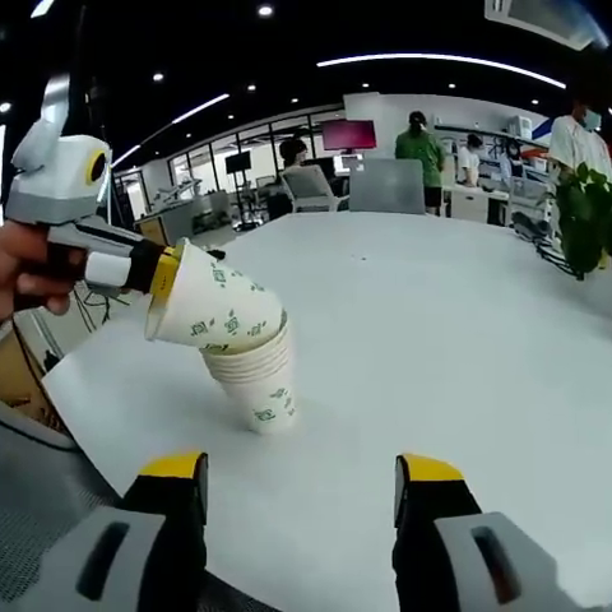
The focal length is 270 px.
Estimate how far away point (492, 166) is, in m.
3.215
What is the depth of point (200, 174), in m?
5.207
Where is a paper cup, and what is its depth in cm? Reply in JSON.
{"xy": [217, 311], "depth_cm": 16.8}
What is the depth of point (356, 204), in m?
1.537
